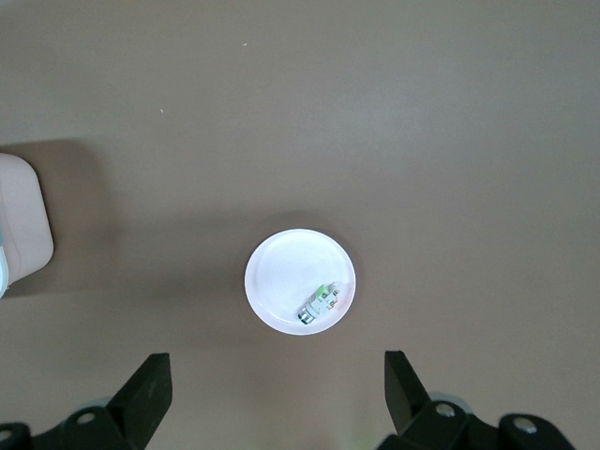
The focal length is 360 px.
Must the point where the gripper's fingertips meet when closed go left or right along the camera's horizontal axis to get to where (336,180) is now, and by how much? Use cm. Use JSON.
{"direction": "right", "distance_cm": 6.6}

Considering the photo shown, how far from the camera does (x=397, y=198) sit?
593mm

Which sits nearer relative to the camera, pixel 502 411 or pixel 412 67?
pixel 412 67

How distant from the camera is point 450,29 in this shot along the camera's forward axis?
547 millimetres

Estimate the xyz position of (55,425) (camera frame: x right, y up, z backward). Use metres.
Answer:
(-0.467, -0.376, -0.681)

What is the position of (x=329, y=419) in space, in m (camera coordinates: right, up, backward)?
(0.050, -0.357, -0.667)

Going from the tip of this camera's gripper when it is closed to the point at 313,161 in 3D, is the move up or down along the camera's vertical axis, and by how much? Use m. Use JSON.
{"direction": "up", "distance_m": 0.164}

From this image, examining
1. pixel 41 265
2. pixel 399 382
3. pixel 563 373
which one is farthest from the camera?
pixel 563 373

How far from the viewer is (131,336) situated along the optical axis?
647mm

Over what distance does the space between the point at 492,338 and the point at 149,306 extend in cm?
60.5

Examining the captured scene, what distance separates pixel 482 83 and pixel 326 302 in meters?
0.422

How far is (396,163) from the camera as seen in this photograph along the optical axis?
0.584 meters

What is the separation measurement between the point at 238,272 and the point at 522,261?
1.575ft

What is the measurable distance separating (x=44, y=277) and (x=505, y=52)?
0.847 metres

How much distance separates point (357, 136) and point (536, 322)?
446 mm

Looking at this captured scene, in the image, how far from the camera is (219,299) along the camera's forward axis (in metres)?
0.631

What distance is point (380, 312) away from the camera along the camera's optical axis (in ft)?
2.060

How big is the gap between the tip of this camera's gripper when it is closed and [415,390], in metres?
0.068

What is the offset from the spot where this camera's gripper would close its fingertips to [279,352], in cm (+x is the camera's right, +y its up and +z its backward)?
(-2.9, -16.4, -48.2)

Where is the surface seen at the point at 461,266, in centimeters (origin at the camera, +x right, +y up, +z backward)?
(26.9, -6.8, -61.0)

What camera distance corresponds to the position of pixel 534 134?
0.570 meters

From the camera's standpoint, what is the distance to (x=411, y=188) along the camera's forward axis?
0.590 m

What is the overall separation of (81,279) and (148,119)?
0.999ft

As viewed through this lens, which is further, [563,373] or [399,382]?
[563,373]

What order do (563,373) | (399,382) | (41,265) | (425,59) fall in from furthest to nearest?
(563,373), (41,265), (425,59), (399,382)

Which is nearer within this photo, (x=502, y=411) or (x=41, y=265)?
(x=41, y=265)

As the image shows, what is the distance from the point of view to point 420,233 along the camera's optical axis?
0.602 meters
